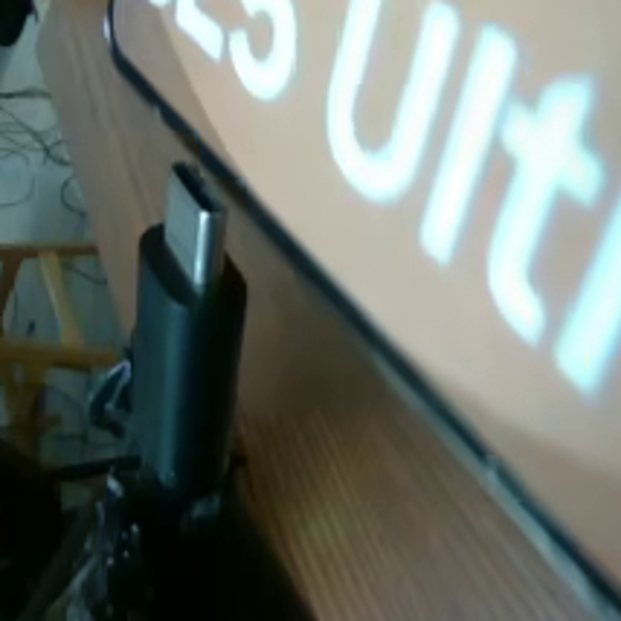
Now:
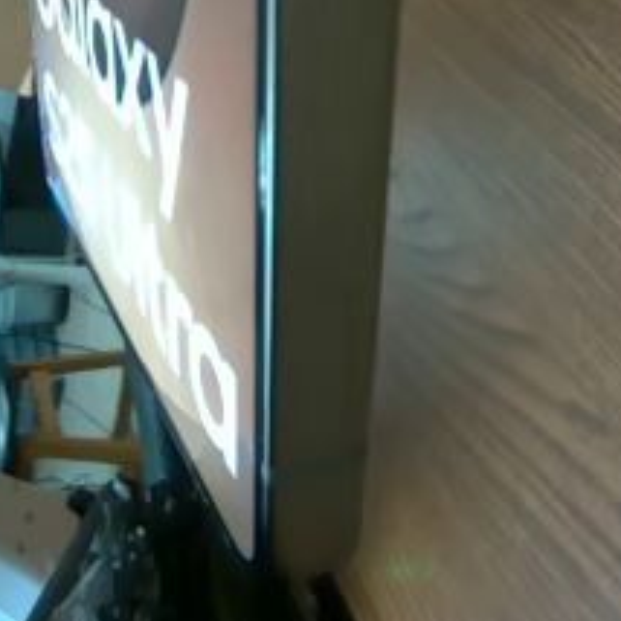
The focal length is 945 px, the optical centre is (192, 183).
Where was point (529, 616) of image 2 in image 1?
[490, 614]
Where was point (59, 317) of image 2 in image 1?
out of view
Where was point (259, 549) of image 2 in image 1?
on the gripper
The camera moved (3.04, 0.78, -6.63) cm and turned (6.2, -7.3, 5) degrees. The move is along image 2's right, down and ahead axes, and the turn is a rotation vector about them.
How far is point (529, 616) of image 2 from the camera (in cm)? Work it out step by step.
In image 1: (490, 614)
Lens distortion: small
With the camera's turn undone = (490, 614) rotated by (-6.2, 7.3, -5) degrees = (698, 736)
Parallax in x = 698 - 529 = 169 px
Pixels from centre = 698 - 192 = 506 px
Depth = (focal length * move right - pixels from centre * move ahead) / parallax = (945 * 3.04 - 506 * (-6.63)) / 169 = (2872.8 - (-3354.78)) / 169 = 6227.58 / 169 = 36.8 cm
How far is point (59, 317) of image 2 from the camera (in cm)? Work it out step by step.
In image 1: out of view, so can't triangulate
Depth by eye ≈ 364.6 cm
